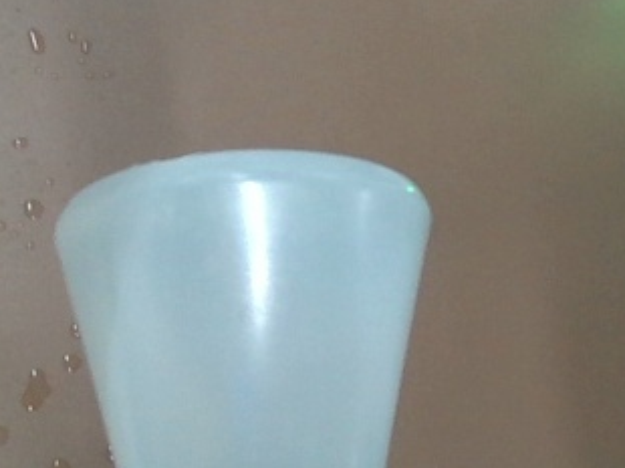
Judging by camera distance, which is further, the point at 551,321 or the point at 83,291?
the point at 551,321

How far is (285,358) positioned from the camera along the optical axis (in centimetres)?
13.0

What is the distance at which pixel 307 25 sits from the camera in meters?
0.459

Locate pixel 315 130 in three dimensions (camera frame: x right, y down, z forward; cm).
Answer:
(0.2, -6.1, 45.6)

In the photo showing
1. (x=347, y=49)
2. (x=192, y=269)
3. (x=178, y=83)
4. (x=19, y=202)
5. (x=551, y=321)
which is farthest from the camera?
(x=551, y=321)

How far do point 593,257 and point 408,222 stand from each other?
16.83 inches

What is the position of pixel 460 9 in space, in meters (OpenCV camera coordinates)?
(0.096, -0.146, 0.502)

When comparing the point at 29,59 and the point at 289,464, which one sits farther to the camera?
the point at 29,59

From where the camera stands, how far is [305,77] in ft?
1.497

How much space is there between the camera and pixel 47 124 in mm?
397

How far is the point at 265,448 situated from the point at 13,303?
29.0cm

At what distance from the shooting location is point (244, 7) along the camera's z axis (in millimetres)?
444

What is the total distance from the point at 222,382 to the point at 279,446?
0.047 ft

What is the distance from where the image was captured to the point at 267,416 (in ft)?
0.428

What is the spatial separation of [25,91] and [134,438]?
0.987 feet

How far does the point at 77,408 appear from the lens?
1.292 ft

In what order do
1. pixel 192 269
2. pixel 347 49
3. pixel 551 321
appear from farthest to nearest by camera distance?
1. pixel 551 321
2. pixel 347 49
3. pixel 192 269

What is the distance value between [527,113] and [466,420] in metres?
0.205

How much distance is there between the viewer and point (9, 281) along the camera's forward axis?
15.14 inches

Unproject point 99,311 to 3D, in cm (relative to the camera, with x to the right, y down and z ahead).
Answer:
(-3.8, 1.4, 13.9)

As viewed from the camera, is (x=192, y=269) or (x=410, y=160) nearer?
(x=192, y=269)

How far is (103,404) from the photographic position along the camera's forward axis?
0.469ft

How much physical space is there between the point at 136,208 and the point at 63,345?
0.932 feet
